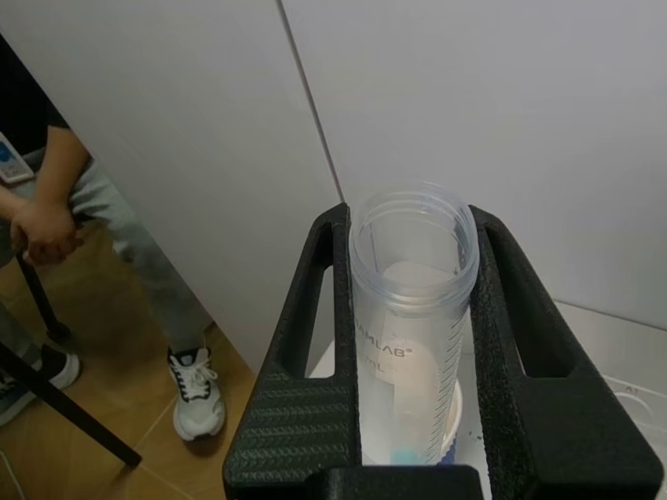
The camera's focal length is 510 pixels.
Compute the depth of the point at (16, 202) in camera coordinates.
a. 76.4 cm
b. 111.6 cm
b.
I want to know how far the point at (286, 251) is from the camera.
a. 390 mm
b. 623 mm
b.
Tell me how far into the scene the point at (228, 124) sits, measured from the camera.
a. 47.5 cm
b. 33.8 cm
a.
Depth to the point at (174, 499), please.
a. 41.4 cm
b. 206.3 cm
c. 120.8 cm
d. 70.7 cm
c.
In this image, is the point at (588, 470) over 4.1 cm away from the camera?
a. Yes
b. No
a.
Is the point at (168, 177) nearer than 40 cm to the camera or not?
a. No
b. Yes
a.
